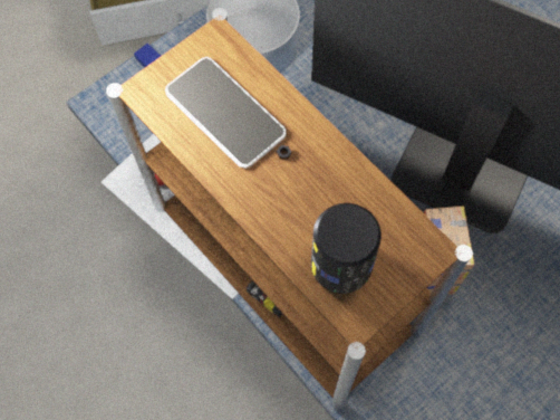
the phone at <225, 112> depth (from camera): 3.4 feet
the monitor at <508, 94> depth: 3.8 feet
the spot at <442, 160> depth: 4.8 feet
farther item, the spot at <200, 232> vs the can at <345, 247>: the spot at <200, 232>
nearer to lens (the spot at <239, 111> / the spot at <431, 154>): the spot at <239, 111>
